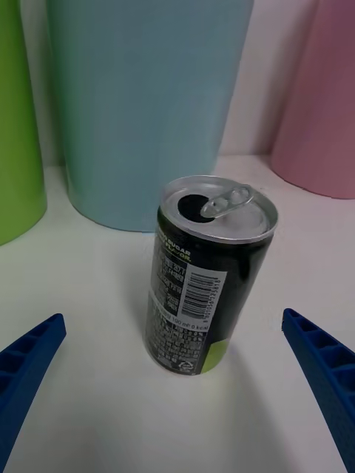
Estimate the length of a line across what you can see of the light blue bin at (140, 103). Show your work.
True span: about 14.0 cm
Edges: (60, 116), (226, 116)
Apparent span = 226 - 60 = 166 px
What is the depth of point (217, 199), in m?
0.133
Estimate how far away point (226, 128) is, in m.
0.423
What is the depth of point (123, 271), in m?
0.230
